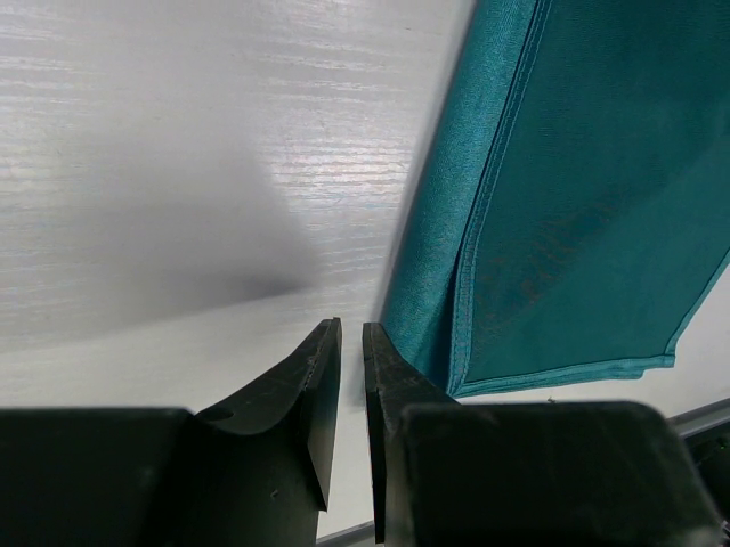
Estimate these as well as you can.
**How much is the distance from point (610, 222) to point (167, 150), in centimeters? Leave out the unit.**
19.5

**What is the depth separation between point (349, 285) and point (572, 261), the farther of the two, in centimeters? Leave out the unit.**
4.5

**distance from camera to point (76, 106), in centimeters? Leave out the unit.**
10.8

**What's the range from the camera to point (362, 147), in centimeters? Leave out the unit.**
14.4

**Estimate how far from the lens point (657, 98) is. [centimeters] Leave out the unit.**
18.3

